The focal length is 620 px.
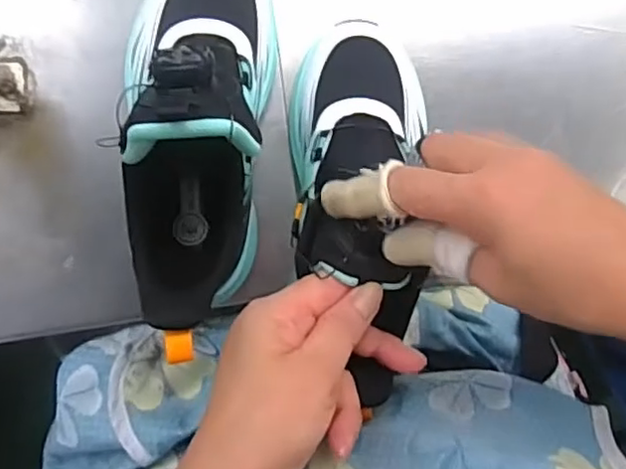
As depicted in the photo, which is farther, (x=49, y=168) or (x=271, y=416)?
(x=49, y=168)

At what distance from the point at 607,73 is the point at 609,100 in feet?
0.065

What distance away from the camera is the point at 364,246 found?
0.304 meters

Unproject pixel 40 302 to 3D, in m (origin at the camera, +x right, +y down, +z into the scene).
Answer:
(-0.165, 0.039, 0.399)

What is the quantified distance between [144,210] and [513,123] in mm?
255

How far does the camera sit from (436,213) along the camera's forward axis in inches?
10.23

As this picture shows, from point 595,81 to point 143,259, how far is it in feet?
1.067

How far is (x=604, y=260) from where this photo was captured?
0.232 metres

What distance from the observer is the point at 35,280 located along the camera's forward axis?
0.397m

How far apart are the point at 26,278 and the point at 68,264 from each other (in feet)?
0.082

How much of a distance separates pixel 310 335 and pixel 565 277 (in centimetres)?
11.6

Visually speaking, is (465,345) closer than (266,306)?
No

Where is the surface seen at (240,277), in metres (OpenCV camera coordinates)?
(-0.041, 0.024, 0.377)

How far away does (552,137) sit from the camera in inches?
16.87

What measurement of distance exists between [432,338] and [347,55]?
0.198 metres

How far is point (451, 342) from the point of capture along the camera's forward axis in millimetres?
427

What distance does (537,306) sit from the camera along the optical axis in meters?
0.252

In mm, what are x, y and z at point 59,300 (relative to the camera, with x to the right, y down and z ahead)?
(-153, 38, 399)

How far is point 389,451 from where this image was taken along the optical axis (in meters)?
0.318

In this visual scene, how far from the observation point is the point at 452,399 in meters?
0.348
